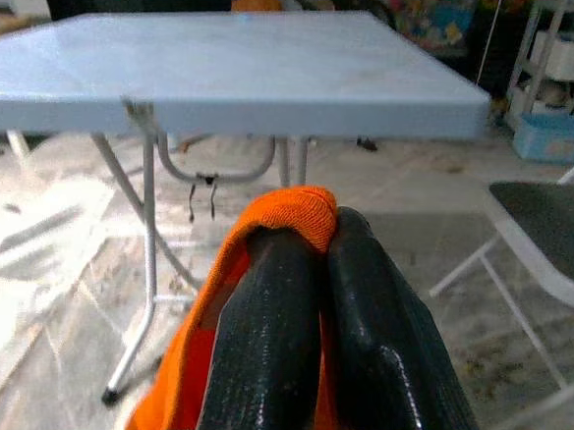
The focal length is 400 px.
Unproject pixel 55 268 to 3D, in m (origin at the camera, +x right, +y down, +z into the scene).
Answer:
(-0.730, 0.169, 1.233)

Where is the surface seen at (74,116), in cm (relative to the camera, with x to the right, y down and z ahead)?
(-23.5, -10.9, 43.3)

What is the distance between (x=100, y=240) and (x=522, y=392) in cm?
130.0

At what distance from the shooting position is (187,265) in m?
1.270

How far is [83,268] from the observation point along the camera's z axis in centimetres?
123.7

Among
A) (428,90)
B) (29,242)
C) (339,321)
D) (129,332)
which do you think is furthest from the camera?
(29,242)

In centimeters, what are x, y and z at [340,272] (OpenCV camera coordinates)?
(0.9, 1.0, 7.0)

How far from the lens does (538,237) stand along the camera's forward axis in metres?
0.762

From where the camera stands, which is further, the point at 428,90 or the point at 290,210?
the point at 428,90

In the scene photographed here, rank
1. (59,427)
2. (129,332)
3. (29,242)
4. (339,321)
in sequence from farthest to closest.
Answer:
(29,242), (129,332), (59,427), (339,321)

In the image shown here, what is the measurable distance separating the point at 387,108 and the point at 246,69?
0.683 feet

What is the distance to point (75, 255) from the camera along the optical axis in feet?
4.210

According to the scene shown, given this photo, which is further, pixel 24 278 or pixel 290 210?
pixel 24 278

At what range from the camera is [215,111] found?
16.95 inches

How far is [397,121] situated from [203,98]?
0.213 m

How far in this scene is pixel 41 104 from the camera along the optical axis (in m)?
0.430

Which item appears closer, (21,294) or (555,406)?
(555,406)

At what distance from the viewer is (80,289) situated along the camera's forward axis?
116.2cm

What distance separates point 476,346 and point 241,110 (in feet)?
3.002

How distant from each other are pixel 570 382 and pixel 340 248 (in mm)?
1175

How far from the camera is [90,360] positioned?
0.969 m

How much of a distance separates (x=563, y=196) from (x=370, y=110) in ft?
2.278

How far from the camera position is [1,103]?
0.430 meters
